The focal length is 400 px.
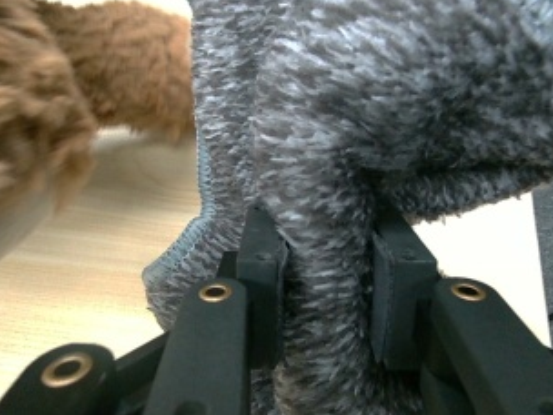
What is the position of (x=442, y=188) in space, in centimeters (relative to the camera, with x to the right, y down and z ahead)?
(3.9, -0.4, 9.1)

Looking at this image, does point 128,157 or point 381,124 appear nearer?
point 381,124

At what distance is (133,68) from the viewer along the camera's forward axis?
189mm

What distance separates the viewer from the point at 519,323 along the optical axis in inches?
2.39

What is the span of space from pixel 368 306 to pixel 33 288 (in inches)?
7.36

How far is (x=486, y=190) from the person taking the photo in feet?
0.291

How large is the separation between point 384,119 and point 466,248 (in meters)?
0.134

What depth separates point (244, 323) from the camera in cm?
6.3

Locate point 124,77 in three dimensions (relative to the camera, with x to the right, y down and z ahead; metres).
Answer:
(-0.072, -0.062, 0.189)

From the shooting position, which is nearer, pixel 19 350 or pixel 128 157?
pixel 19 350

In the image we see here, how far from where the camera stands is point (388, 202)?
9.4 centimetres

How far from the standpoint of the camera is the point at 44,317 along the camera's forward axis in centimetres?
19.6

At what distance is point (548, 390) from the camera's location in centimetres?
4.8

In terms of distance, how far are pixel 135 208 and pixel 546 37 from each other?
0.638ft

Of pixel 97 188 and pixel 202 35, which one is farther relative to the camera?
pixel 97 188

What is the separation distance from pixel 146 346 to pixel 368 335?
46 mm

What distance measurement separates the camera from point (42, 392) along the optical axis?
0.174ft

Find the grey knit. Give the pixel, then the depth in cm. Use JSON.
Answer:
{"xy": [328, 259], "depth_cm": 8.1}
